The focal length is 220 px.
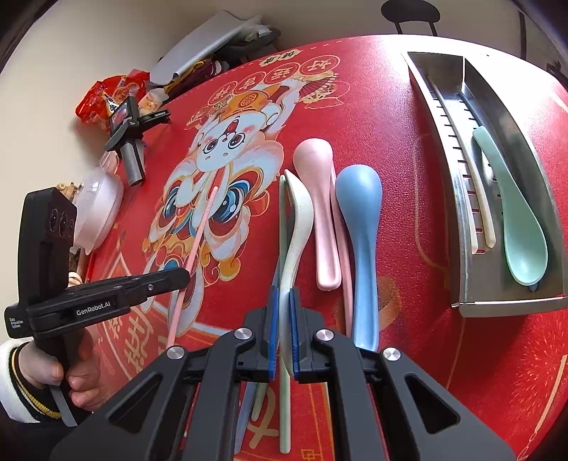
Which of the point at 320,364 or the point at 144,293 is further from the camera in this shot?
the point at 144,293

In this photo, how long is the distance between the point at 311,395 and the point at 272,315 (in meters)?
0.086

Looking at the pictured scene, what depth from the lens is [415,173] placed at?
0.151 m

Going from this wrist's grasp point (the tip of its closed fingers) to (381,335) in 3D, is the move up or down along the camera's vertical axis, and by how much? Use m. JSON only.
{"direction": "down", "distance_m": 0.028}

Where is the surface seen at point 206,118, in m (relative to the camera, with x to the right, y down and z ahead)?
(-0.144, -0.223, 0.355)

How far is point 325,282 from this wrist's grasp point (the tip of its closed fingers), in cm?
2.8

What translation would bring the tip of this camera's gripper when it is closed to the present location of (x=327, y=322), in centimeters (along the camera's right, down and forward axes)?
(3.0, 2.3, 1.1)

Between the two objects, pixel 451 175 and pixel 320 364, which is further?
pixel 451 175

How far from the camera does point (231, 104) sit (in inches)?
13.22

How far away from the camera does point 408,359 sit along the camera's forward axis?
6.1cm

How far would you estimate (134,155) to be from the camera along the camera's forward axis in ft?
1.153

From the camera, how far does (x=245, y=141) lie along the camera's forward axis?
0.861ft

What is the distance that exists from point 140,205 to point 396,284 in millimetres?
411

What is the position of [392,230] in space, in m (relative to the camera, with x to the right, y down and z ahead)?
(0.080, -0.004, 0.145)

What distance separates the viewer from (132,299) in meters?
0.123

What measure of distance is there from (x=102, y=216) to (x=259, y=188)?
1.262 feet

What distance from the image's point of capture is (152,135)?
0.498 metres

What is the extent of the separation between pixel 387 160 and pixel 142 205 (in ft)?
1.261

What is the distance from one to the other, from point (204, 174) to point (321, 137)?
0.527 feet

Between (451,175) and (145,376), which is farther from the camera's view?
(451,175)

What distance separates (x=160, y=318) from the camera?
0.693 feet

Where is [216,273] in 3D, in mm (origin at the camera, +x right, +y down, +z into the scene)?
(-63, 36, 199)

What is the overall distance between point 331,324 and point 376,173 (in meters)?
0.116

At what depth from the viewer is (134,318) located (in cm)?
23.5

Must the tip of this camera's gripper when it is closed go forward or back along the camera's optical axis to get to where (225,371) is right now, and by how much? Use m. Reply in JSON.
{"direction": "back", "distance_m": 0.070}

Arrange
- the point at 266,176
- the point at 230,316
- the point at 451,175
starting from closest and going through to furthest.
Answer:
1. the point at 451,175
2. the point at 230,316
3. the point at 266,176

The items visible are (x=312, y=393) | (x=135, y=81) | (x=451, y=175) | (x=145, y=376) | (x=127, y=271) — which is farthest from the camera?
(x=135, y=81)
